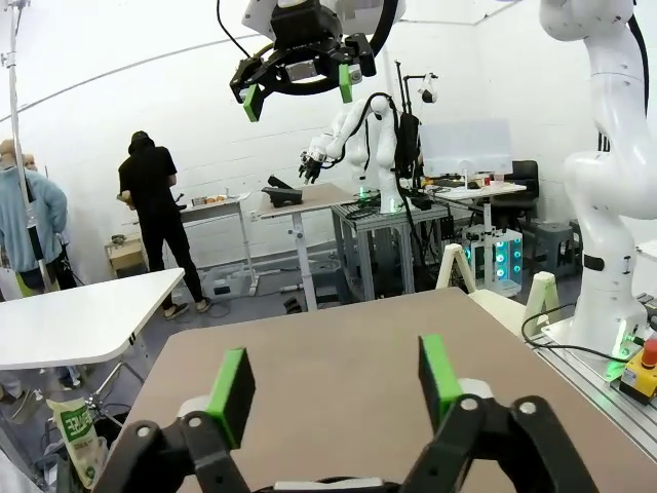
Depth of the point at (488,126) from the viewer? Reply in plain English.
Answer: In this image, the depth of the point at (488,126) is roughly 2.27 m.
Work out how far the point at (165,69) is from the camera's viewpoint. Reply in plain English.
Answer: As far as I can tell, the point at (165,69) is 3.50 m from the camera.
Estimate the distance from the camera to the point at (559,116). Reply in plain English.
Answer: The range from the camera to the point at (559,116) is 2.79 m.
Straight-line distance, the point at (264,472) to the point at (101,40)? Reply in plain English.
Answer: The Euclidean distance from the point at (264,472) to the point at (101,40) measures 4.80 m.
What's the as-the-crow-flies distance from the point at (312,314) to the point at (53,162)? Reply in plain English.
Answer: A string stretched from the point at (312,314) to the point at (53,162) would measure 4.51 m.
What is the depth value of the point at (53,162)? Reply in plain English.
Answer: Along the camera's viewing axis, the point at (53,162) is 3.52 m out.
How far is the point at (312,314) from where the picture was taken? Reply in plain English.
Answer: The range from the camera to the point at (312,314) is 0.72 m.
